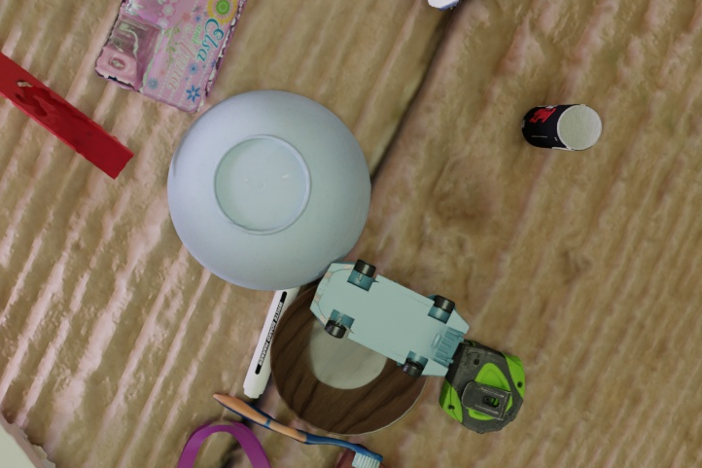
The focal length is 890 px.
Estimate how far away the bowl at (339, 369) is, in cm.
66.9
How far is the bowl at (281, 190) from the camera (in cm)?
62.4
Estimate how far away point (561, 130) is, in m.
0.621
